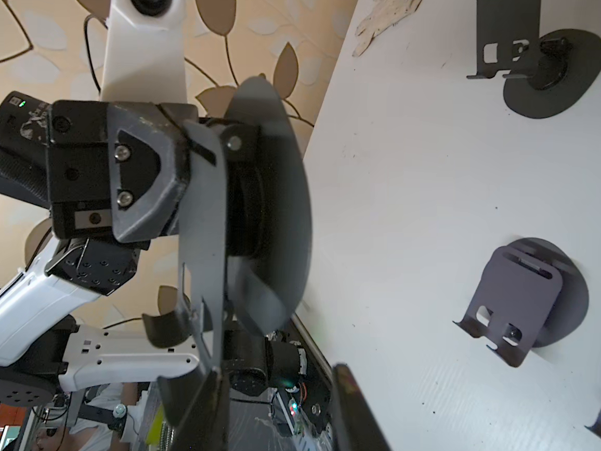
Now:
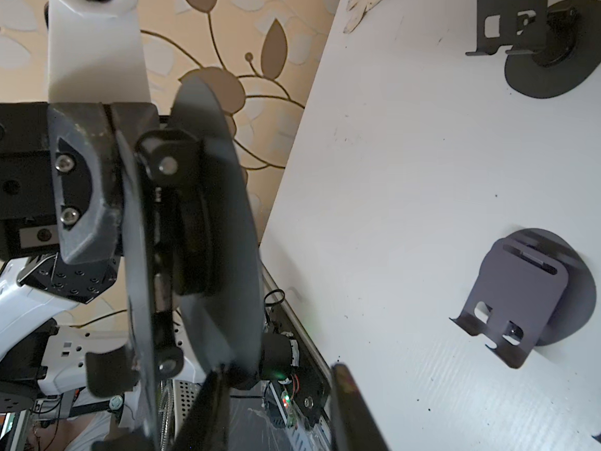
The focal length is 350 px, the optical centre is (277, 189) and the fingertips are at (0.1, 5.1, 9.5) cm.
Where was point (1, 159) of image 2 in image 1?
[64, 149]
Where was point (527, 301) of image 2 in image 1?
[525, 305]
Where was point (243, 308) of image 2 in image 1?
[292, 273]
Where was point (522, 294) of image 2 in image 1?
[520, 298]
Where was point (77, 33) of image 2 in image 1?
[131, 42]
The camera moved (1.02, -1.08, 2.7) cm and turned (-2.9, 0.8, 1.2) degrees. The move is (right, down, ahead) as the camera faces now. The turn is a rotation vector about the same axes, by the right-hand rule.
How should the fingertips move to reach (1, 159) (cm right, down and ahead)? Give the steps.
Match in image 1: (64, 149)
Lens distortion: small
Without the rotation = (64, 149) rotated by (2.9, -0.8, -1.2) degrees = (55, 135)
Parallax in x = 55 − 1 = 54 px
Pixels from centre = 55 − 277 = -222 px
Depth = (focal length × move right − pixels from centre × move ahead) ÷ parallax = (350 × 1.02 − (-222) × 2.7) ÷ 54 = (357 − (-599.4)) ÷ 54 = 956.4 ÷ 54 = 17.7 cm
Right of the camera = (x − centre x) × depth ÷ focal length = (1 − 277) × 17.7 ÷ 350 = -14.0 cm
Down from the camera = (y − centre y) × depth ÷ focal length = (159 − 189) × 17.7 ÷ 350 = -1.5 cm
Offset = (right, down, depth) − fingertips = (-14.0, -1.5, 17.7) − (0.1, 5.1, 9.5) = (-14.1, -6.6, 8.2) cm
Between the fingers? no
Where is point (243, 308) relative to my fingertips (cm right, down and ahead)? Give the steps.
Match in image 1: (292, 273)
Lens distortion: small
Without the rotation = (292, 273) rotated by (2.9, -0.8, -1.2) degrees = (289, 254)
Parallax in y = 254 − 308 = -54 px
Pixels from centre = 254 − 189 = 65 px
Depth = (focal length × move down − pixels from centre × move ahead) ÷ parallax = (350 × (-1.08) − 65 × 2.7) ÷ (-54) = (-378 − 175.5) ÷ (-54) = -553.5 ÷ (-54) = 10.2 cm
Right of the camera ≈ -1.0 cm
Down from the camera ≈ 3.3 cm
Offset = (right, down, depth) − fingertips = (-1.0, 3.3, 10.2) − (0.1, 5.1, 9.5) = (-1.1, -1.8, 0.7) cm
Between the fingers? maybe
